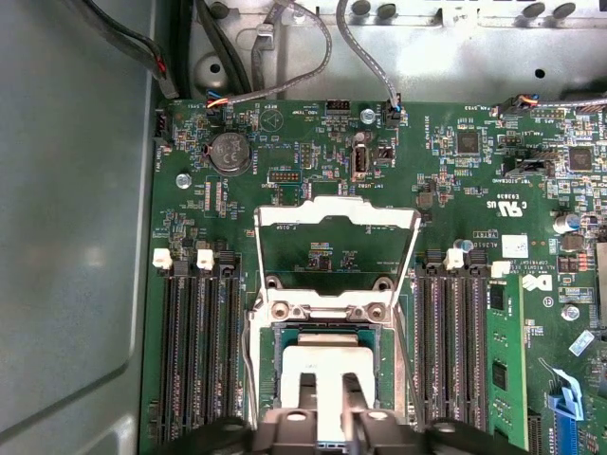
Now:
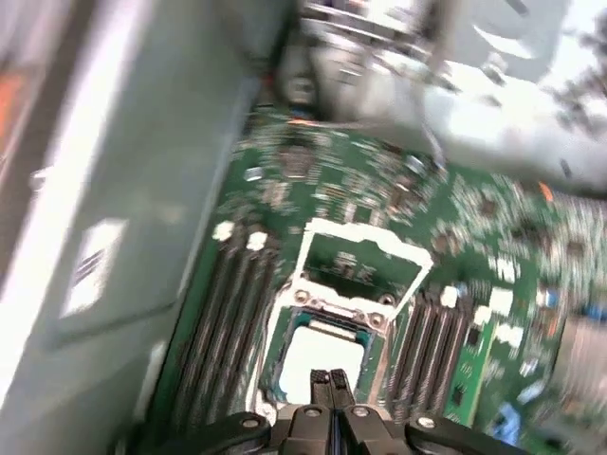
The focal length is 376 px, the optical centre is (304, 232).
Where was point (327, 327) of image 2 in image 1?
[321, 337]
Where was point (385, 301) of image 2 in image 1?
[381, 286]
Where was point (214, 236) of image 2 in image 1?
[156, 265]
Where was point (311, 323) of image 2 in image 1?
[300, 338]
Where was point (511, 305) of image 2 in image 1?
[528, 250]
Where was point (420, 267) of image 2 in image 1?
[408, 232]
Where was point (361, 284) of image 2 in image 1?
[347, 274]
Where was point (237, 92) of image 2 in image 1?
[132, 87]
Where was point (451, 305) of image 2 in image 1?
[460, 266]
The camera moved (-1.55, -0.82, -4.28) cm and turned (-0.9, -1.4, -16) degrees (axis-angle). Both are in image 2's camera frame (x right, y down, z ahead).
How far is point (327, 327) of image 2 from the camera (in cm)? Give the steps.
In image 1: (321, 337)
Lens distortion: small
With the camera's turn undone = (321, 337) rotated by (0.9, 1.4, 16) degrees = (301, 333)
Disparity in x = 301 - 327 = -26 px
Pixels from centre = 301 - 304 = -3 px
Depth = (focal length * move right - pixels from centre * move ahead) / disparity = (376 * (-1.55) - (-3) * (-4.28)) / (-26) = (-582.8 - 12.84) / (-26) = -595.64 / (-26) = 22.9 cm
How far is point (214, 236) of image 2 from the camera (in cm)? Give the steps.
In image 1: (156, 265)
Lens distortion: small
With the camera's turn undone = (156, 265) rotated by (0.9, 1.4, 16) degrees = (164, 218)
Disparity in x = 164 - 214 = -50 px
Pixels from centre = 164 - 304 = -140 px
Depth = (focal length * move right - pixels from centre * move ahead) / disparity = (376 * (-1.55) - (-140) * (-4.28)) / (-50) = (-582.8 - 599.2) / (-50) = -1182 / (-50) = 23.6 cm
